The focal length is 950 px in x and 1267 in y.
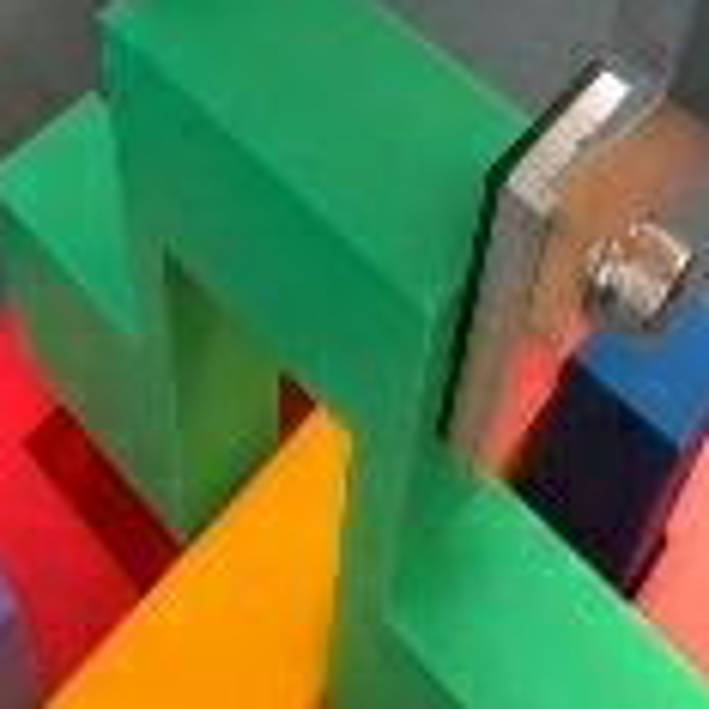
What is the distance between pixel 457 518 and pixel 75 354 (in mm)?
94

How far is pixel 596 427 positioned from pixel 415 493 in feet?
0.23

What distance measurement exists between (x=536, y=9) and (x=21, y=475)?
0.31 metres

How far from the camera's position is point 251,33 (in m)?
0.14

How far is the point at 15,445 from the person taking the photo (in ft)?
0.79

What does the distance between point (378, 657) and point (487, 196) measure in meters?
0.08

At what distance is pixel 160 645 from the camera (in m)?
0.18

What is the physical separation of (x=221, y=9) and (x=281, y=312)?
36 millimetres

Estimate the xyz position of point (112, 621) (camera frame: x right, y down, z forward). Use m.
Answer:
(-0.057, 0.047, 0.217)

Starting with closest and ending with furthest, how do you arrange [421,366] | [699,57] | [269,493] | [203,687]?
1. [699,57]
2. [421,366]
3. [203,687]
4. [269,493]

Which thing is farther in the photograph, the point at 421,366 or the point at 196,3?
the point at 196,3

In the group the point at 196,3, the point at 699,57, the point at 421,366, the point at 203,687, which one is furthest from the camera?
the point at 203,687

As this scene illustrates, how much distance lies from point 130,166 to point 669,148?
0.291 feet

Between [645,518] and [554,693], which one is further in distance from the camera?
[645,518]

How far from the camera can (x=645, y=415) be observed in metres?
0.19

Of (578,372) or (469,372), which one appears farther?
(578,372)

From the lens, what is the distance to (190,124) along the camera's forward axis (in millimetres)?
138

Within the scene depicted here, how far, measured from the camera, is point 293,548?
0.20 meters

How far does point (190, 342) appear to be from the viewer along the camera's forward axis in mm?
181

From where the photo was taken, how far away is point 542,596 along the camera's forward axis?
0.546ft

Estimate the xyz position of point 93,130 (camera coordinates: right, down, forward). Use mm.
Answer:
(-60, -39, 217)

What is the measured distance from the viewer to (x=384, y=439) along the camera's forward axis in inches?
5.41

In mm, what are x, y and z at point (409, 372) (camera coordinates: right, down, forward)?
(7, 2, 127)
